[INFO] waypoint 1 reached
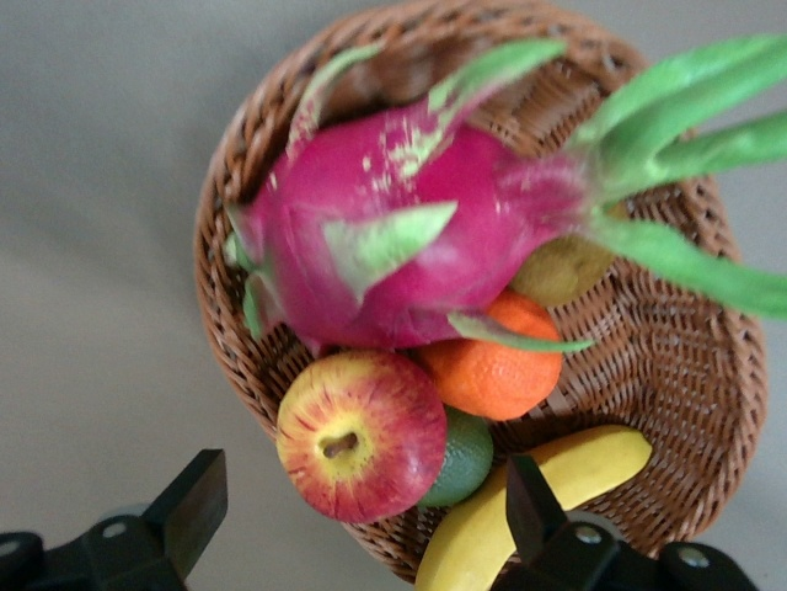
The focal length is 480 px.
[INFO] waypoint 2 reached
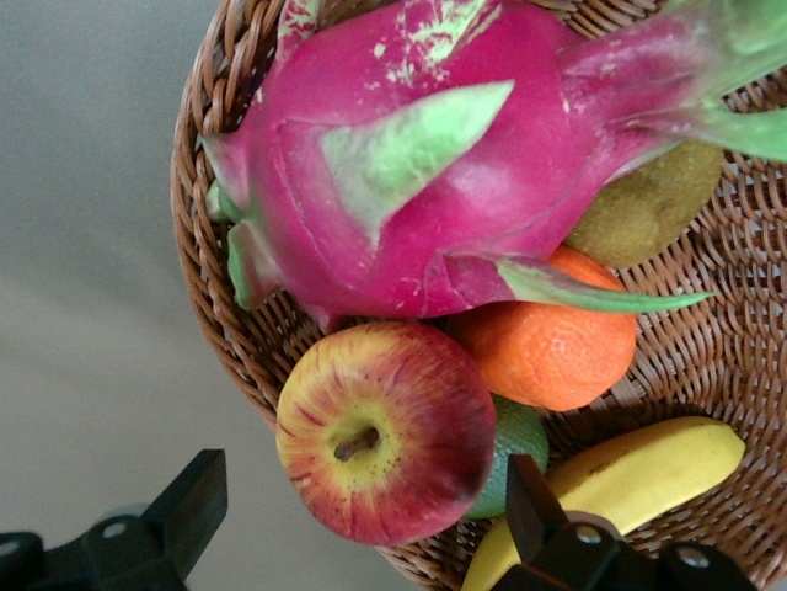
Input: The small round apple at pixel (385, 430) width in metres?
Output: Roughly 0.069 meters
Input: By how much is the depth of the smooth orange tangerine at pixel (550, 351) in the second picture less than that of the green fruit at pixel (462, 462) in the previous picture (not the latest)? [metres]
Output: 0.081 meters
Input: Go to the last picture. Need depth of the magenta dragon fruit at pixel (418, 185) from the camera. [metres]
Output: Roughly 0.101 meters
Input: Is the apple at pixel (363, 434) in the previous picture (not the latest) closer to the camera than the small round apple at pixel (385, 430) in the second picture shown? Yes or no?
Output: No
